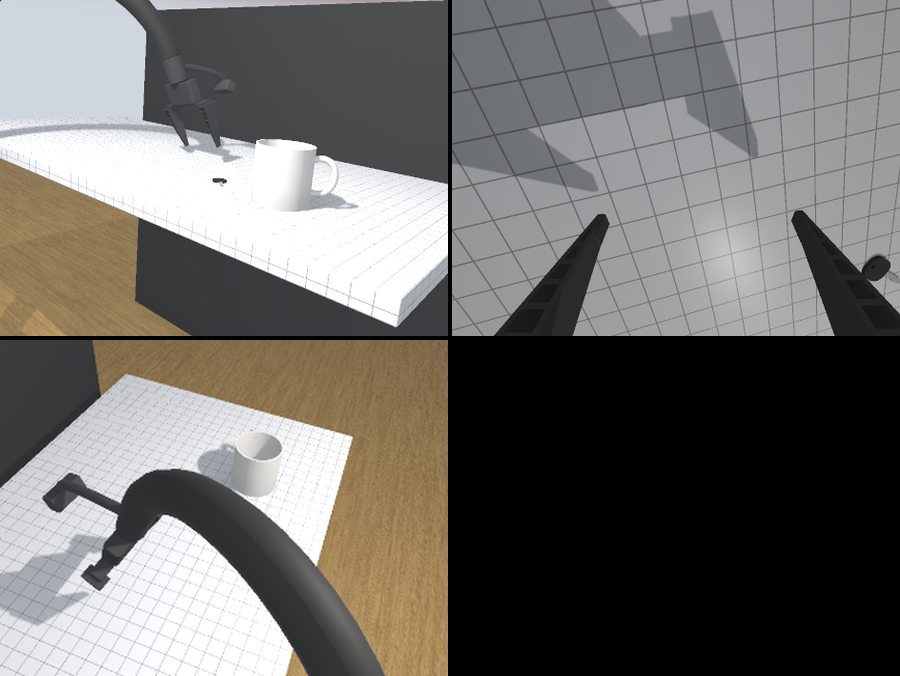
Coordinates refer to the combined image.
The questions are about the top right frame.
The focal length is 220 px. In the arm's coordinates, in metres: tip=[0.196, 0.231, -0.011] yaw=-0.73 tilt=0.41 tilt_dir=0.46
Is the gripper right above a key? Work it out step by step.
Key: at (878, 269)
Going straight down, the gripper lands at: (692, 198)
Offset right in the image: about 0.170 m
Offset up in the image: about -0.085 m
Image right, in the arm's axes = (cos(yaw), sin(yaw)) = (cos(-0.73), sin(-0.73)) = (0.745, -0.667)
Image up, in the arm's axes = (-sin(yaw), cos(yaw)) = (0.667, 0.745)
Move = offset right * image right + offset up * image up = 0.170 * (0.745, -0.667) + (-0.085) * (0.667, 0.745) = (0.070, -0.177) m
Target = tip + move = (0.196, 0.231) + (0.070, -0.177) = (0.266, 0.054) m
Length of the move = sqrt(0.070^2 + (-0.177)^2) = 0.190 m
Lined up (within 0.02 m)? 0.190 >= 0.02, so no
